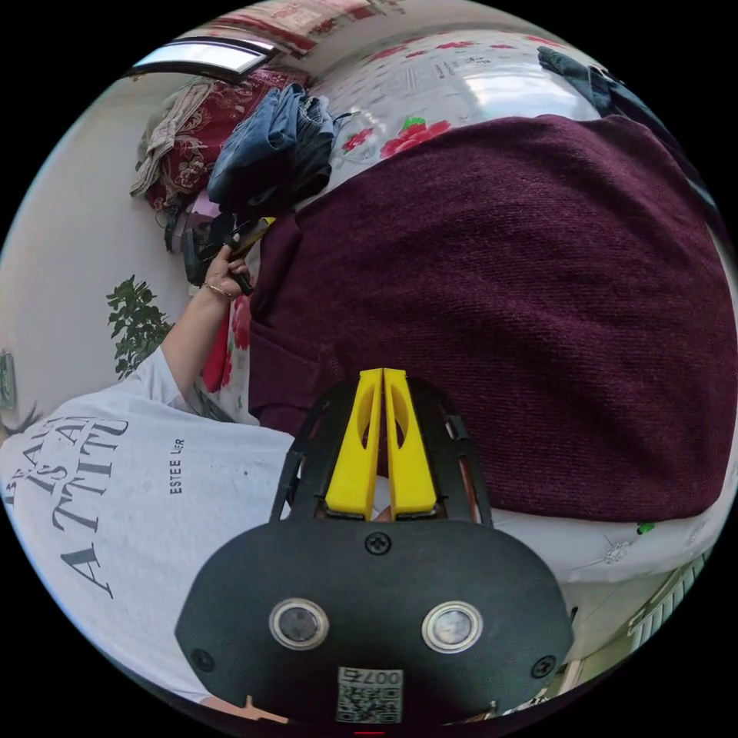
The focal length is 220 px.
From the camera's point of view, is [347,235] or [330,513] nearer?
[330,513]

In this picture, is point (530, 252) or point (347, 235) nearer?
point (530, 252)

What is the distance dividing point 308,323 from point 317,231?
0.552 ft

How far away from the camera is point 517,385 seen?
0.161 m

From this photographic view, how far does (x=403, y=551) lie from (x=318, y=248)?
384mm

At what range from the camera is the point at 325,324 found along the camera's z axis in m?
0.302

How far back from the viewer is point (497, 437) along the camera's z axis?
17.0 cm

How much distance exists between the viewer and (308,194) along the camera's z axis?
35.4 cm

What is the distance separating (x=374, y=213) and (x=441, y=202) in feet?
0.320

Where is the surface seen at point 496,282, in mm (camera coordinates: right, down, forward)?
(118, -86, 170)

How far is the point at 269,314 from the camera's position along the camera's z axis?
15.58 inches

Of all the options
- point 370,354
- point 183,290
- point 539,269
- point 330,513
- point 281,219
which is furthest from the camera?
point 183,290

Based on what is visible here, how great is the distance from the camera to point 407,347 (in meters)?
0.228

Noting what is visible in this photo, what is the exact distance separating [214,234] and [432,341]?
0.998m

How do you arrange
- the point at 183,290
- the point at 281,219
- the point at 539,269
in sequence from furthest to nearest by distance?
the point at 183,290, the point at 281,219, the point at 539,269

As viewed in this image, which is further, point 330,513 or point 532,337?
point 532,337

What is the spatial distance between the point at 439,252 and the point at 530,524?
29.5cm

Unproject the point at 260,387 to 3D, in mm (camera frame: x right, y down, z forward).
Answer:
(-215, 25, 389)

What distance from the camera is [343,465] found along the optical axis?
0.070 meters

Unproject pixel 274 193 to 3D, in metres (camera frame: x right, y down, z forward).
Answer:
(-0.232, -0.437, 0.379)

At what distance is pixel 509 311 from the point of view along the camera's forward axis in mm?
157

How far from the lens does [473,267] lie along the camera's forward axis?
183 mm

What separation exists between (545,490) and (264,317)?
0.517 metres
